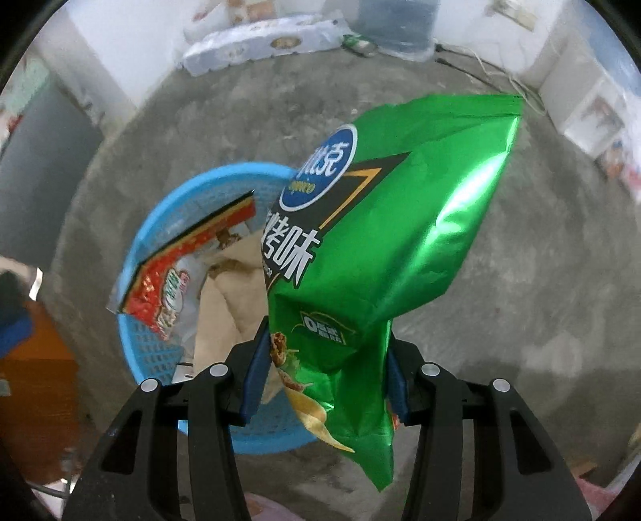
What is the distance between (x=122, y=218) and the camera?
1.820 ft

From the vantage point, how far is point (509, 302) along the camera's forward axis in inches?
16.33

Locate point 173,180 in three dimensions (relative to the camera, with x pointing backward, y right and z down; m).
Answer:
(-0.551, -0.418, -0.227)

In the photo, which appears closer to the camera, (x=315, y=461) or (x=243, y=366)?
(x=243, y=366)

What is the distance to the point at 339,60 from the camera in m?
0.576

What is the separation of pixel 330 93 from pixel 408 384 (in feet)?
2.253

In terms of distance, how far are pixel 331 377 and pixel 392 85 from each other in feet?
2.367

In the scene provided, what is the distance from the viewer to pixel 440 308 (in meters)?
0.433

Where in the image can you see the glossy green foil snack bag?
(384,240)

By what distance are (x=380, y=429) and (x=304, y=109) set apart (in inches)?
25.96

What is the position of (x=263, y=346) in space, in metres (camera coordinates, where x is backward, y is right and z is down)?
(-0.095, -0.026, 0.034)

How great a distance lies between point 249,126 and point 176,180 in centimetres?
24.6

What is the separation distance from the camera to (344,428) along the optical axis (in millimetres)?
96

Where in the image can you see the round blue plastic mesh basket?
(160, 224)

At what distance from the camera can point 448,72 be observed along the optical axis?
0.537m

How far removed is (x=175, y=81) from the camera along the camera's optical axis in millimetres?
662

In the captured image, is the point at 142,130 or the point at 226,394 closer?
the point at 226,394

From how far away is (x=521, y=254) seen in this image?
42.8 centimetres

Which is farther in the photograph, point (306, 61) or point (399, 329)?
point (306, 61)
